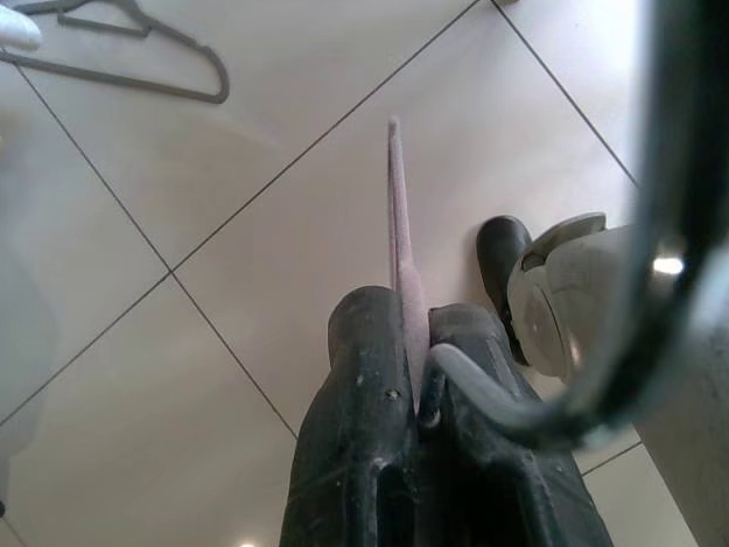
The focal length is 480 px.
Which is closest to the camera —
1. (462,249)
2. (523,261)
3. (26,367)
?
(523,261)

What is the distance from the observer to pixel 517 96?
1.781 ft

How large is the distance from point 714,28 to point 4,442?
107.8 cm

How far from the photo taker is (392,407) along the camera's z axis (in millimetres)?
63

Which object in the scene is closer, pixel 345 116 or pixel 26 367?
pixel 345 116

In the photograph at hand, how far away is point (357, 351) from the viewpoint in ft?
0.232

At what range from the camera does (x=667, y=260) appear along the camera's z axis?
8.3cm

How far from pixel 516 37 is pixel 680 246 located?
0.539 m

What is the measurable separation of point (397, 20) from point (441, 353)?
576 millimetres

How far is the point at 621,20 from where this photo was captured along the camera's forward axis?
0.510 meters

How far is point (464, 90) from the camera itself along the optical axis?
553 mm

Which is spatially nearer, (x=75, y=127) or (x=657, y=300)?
(x=657, y=300)

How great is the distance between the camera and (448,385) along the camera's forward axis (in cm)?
7.3

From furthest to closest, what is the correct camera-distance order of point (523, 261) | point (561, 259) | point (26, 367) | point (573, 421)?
point (26, 367), point (523, 261), point (561, 259), point (573, 421)

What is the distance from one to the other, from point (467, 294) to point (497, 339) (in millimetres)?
511

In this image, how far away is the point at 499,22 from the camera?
0.536 meters

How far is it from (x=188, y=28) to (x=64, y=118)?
0.240 meters

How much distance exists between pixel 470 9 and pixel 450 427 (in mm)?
584

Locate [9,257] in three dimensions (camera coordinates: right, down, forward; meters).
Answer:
(-0.572, -0.026, 0.766)

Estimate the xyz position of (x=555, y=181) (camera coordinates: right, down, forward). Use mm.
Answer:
(223, -107, 547)

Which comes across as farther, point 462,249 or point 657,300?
point 462,249

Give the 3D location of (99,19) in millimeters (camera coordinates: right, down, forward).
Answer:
(-350, -337, 625)

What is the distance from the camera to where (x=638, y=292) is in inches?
3.55
